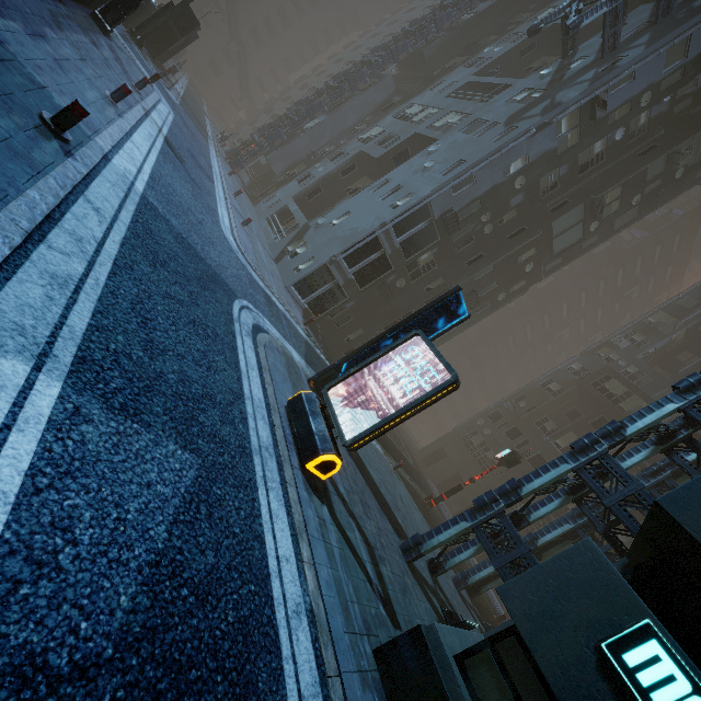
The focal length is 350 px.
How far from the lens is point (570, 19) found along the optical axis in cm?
1691

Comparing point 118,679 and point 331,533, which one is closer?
point 118,679

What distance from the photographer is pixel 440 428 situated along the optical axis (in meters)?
59.7

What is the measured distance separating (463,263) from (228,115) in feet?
220

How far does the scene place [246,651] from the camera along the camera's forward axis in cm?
319

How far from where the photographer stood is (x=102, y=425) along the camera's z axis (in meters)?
3.16

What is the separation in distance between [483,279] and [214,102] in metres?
68.2

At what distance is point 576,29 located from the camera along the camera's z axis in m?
16.5

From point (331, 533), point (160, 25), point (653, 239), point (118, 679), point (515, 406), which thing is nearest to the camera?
point (118, 679)

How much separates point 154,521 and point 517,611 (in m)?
4.73

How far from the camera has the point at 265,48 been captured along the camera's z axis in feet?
206

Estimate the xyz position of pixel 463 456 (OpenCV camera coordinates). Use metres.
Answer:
(10.94, 10.20, 33.81)

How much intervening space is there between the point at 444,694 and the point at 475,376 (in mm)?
54738

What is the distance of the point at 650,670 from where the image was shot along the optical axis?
386 cm

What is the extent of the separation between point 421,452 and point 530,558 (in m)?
28.3

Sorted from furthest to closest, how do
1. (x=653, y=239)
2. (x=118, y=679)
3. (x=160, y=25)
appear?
(x=653, y=239) → (x=160, y=25) → (x=118, y=679)

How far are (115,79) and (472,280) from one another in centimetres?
1913

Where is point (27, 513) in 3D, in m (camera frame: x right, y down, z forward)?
(-2.08, 1.05, 2.26)

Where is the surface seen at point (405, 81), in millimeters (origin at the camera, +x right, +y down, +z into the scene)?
(4850, -23579, 30734)

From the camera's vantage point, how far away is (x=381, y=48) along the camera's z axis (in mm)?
30672

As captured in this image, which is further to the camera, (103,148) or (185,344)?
(103,148)

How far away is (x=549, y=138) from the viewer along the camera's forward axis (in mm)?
17812

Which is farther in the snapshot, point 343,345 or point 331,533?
point 343,345
